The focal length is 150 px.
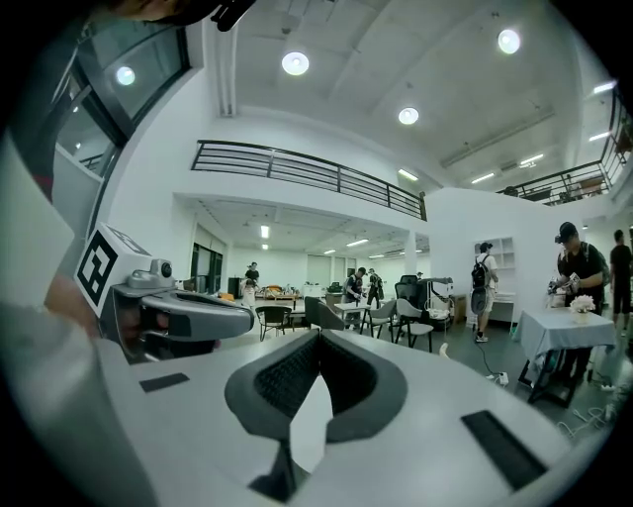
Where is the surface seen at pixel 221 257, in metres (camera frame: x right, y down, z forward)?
(-4.056, 0.194, 5.754)

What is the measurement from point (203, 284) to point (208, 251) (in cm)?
118.4

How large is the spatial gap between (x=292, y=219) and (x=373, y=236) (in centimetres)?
304.7

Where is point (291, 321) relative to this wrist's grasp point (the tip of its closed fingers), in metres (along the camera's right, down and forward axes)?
(-0.468, 1.250, 2.592)

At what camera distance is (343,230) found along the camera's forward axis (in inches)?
189.41

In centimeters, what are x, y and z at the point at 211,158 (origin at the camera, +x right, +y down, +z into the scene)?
(-226.4, -204.1, 251.1)

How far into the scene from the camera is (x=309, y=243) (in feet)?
19.807

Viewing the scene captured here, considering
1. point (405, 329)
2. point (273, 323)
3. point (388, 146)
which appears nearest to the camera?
point (405, 329)

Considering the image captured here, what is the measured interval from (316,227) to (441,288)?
11.969 feet

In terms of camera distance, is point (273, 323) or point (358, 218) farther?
point (358, 218)

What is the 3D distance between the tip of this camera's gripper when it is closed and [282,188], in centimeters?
301.6

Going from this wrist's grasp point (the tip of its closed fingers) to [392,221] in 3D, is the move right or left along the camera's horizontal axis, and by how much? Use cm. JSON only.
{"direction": "right", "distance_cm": 197.0}

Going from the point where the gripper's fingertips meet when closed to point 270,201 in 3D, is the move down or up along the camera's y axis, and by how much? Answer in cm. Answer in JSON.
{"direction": "up", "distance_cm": 103.7}

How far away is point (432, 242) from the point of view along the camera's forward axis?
152.86 inches

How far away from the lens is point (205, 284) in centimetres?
450.1

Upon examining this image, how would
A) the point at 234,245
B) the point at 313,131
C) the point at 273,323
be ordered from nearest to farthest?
the point at 273,323 < the point at 313,131 < the point at 234,245

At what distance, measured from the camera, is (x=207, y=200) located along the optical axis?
2.953m

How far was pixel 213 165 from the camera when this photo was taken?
2.536 metres

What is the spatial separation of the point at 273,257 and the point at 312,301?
16.017ft

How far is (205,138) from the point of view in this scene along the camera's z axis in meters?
2.518

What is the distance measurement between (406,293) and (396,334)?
0.844 metres

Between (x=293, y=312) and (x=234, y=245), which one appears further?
(x=234, y=245)

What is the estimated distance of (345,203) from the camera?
3156 mm

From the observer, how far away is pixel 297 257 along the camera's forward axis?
6805 mm

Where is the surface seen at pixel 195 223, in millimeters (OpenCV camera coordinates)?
(-3055, -763, 3140)

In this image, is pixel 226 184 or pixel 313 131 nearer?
pixel 226 184

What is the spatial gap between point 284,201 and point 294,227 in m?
1.914
